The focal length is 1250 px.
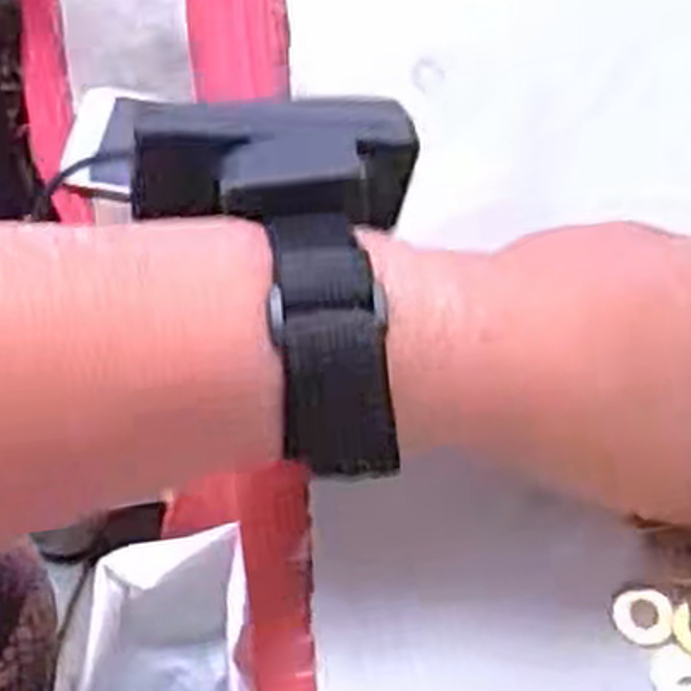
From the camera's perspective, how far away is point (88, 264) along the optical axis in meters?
0.284

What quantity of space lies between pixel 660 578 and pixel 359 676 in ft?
0.284

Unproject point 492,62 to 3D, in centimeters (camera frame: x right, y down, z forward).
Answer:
(4.8, -9.3, 43.6)

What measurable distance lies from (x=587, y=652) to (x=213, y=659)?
235mm

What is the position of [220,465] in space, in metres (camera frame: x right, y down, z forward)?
(-0.029, 0.028, 0.287)

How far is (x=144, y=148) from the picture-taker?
30.4cm

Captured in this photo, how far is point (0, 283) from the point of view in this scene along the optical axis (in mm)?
282

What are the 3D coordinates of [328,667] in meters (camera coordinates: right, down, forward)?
(-0.004, 0.084, 0.319)

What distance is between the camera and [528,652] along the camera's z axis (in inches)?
13.04

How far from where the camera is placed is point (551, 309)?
0.951 ft

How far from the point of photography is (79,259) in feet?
0.934

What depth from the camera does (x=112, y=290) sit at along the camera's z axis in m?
0.281

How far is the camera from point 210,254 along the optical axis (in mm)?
285

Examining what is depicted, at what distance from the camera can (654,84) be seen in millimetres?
444
